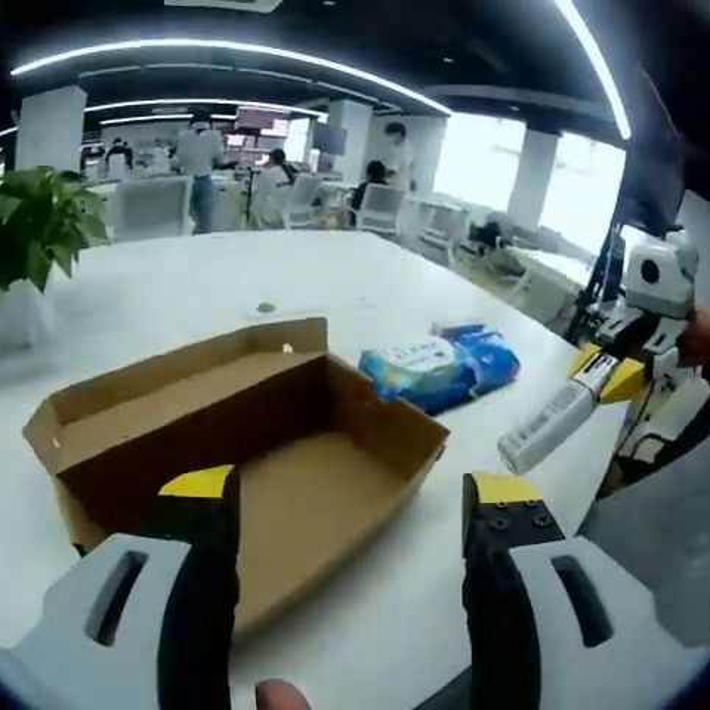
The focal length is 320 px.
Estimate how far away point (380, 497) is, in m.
0.281
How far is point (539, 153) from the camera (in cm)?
360.5
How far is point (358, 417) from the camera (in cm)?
32.2
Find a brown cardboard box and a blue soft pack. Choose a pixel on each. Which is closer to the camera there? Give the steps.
Brown cardboard box: at (332, 457), depth ≈ 31.5 cm
Blue soft pack: at (456, 366), depth ≈ 40.0 cm
Comparison: 31.5 < 40.0
Closer: brown cardboard box
